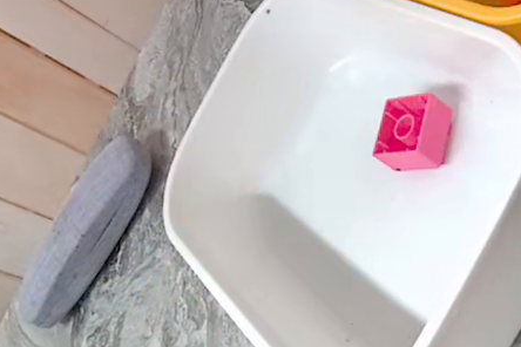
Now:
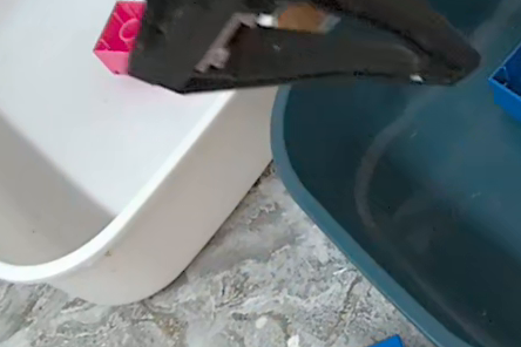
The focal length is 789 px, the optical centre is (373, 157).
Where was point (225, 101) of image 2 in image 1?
[509, 196]
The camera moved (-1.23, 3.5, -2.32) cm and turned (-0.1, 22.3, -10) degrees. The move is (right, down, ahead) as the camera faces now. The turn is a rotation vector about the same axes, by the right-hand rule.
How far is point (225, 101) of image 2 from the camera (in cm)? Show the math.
In image 1: (509, 196)
Lens distortion: small
With the camera's turn undone = (509, 196) rotated by (0.1, -22.3, 10) degrees = (190, 191)
Disparity in y = 191 - 101 = 90 px
Pixels from centre = 191 - 157 = 34 px
Depth = (focal length · move down - pixels from centre · move ahead) / disparity = (789 · 3.5 - 34 · (-2.32)) / 90 = (2761.5 - (-78.88)) / 90 = 2840.38 / 90 = 31.6 cm
